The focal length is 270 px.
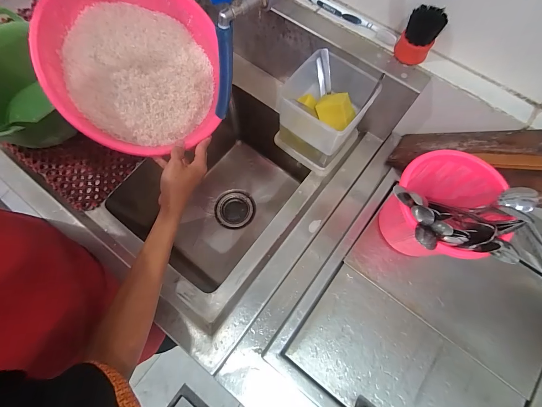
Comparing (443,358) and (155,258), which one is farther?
(443,358)

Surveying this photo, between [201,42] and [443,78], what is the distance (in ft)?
1.43

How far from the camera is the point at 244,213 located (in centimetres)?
80.7

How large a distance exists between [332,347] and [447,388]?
0.19 m

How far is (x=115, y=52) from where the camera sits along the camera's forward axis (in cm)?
47.0

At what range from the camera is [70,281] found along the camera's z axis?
0.34m

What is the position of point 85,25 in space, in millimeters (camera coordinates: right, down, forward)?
(-304, -292, 442)

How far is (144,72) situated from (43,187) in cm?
31.7

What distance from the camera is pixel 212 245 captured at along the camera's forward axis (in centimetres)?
76.6

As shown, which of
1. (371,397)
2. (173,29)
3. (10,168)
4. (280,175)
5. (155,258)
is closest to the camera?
(155,258)

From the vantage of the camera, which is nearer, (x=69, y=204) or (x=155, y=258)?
(x=155, y=258)

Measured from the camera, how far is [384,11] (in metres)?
0.47

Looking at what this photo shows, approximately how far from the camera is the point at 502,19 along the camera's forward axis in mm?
390

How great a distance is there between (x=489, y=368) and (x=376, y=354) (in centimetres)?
18.4

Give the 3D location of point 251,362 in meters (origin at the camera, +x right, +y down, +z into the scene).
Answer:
(-0.033, 0.265, 0.450)

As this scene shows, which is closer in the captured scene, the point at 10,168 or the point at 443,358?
the point at 443,358

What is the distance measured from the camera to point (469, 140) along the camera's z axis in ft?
1.54

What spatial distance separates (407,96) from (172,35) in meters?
0.44

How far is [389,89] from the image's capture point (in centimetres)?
46.6

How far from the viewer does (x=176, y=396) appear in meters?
1.11

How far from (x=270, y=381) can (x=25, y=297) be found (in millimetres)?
356

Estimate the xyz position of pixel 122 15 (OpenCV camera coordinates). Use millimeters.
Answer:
(-255, -322, 464)

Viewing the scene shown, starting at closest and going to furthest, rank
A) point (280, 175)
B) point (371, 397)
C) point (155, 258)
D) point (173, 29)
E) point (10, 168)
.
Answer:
point (155, 258) → point (371, 397) → point (173, 29) → point (10, 168) → point (280, 175)
